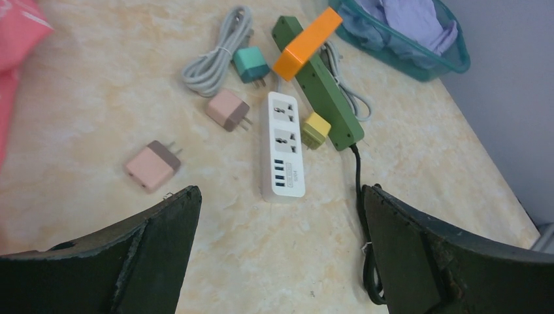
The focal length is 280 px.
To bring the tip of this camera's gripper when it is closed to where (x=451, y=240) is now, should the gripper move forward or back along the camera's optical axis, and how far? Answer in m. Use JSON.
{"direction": "back", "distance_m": 0.070}

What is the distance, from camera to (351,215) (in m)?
0.426

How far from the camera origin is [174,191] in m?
0.328

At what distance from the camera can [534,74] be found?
2.071ft

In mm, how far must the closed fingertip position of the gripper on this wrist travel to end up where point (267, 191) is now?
214

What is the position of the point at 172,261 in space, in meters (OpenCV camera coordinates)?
(-0.044, 0.042, 0.113)

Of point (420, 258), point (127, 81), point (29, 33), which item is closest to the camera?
point (420, 258)

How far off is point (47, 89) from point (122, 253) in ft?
1.108

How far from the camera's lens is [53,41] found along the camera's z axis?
338mm

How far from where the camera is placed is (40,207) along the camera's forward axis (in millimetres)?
269

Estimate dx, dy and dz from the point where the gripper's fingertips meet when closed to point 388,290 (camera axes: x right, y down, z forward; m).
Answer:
(0.044, 0.036, -0.032)

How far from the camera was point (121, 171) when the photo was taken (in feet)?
1.025

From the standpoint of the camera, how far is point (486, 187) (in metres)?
0.614

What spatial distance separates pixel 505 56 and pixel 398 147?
400mm

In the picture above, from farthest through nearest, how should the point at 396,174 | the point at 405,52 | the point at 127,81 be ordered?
1. the point at 405,52
2. the point at 396,174
3. the point at 127,81

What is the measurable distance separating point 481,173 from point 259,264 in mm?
568

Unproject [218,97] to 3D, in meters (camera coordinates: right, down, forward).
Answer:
(-0.084, -0.079, 0.377)

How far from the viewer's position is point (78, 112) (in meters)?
0.318

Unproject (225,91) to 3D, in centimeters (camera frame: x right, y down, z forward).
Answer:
(-7.6, -9.0, 38.5)

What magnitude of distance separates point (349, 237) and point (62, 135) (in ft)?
1.244

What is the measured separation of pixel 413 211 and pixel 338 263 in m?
0.302

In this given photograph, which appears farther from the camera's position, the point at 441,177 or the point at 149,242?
the point at 441,177

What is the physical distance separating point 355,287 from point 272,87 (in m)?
0.322

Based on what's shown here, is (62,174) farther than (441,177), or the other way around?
(441,177)

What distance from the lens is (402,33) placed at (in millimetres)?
598

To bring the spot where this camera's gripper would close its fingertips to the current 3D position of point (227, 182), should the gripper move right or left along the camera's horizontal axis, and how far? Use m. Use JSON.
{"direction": "left", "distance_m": 0.069}

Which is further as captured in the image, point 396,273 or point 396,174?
point 396,174
